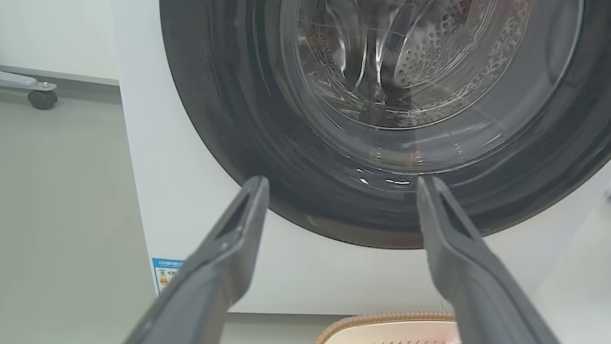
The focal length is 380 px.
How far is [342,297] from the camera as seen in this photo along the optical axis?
0.580 meters

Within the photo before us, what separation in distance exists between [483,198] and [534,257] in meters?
0.177

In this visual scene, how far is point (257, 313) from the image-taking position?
1.996 ft

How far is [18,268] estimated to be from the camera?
66.9 centimetres

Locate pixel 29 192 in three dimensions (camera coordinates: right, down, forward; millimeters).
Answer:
(-582, 45, 829)

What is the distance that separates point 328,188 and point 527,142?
23.8 centimetres

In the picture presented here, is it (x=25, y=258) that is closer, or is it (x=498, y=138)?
(x=498, y=138)

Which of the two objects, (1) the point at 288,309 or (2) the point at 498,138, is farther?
(1) the point at 288,309

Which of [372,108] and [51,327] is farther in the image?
[51,327]

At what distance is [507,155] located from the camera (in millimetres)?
423

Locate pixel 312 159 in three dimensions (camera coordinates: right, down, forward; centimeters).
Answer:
(1.0, -1.3, 42.2)

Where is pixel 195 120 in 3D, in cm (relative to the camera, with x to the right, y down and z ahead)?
(-10.8, -5.1, 38.7)

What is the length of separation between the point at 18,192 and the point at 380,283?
2.543 ft

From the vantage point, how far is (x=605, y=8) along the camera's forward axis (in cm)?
32.2

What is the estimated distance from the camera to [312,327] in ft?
2.107

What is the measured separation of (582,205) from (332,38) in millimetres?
394

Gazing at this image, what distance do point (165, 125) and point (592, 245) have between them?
3.700ft

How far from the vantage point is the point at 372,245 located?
1.501 feet

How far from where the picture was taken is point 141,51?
374 mm

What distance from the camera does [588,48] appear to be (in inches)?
13.69

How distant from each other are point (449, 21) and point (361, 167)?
18.4 cm
